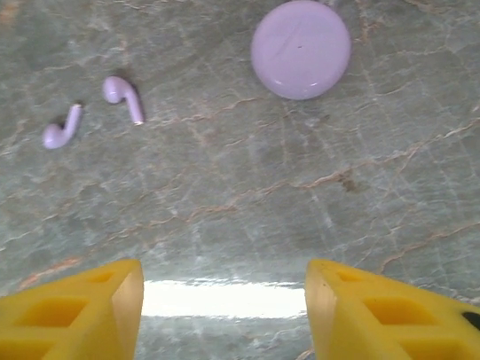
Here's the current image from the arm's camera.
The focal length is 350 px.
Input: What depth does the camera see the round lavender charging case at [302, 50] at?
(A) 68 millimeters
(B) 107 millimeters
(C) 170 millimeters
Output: (C)
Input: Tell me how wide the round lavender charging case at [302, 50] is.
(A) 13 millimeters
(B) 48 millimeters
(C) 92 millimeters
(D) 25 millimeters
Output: (B)
